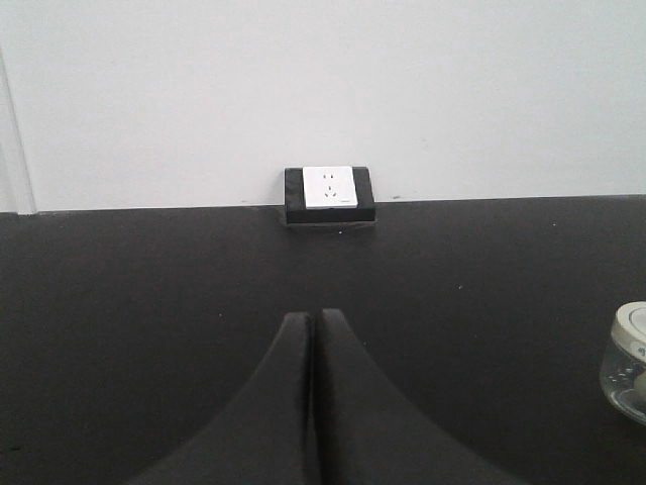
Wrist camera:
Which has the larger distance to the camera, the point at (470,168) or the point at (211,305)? The point at (470,168).
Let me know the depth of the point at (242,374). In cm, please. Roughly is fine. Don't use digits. Forty-eight centimetres.
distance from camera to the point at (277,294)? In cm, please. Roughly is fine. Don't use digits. Sixty-one centimetres.
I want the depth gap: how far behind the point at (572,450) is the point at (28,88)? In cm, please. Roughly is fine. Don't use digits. Thirty-eight centimetres.
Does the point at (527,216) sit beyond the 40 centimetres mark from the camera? Yes.
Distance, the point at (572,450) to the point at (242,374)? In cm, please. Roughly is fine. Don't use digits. Twenty-nine centimetres.
